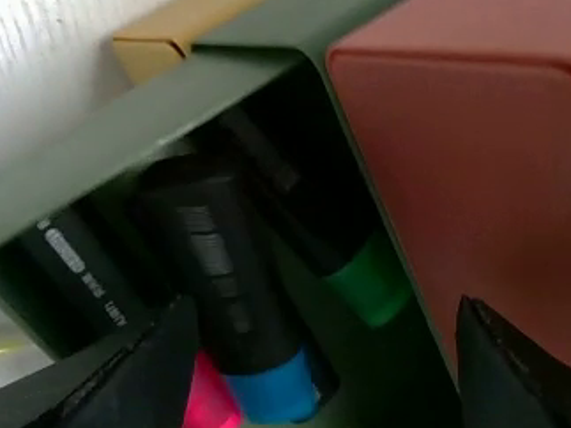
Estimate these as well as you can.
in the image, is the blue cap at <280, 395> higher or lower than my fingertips The blue cap at <280, 395> is lower in the image.
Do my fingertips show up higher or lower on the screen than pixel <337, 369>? In the picture, the fingertips appear higher than pixel <337, 369>.
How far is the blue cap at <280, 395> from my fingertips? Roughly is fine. About 7 centimetres straight-line.
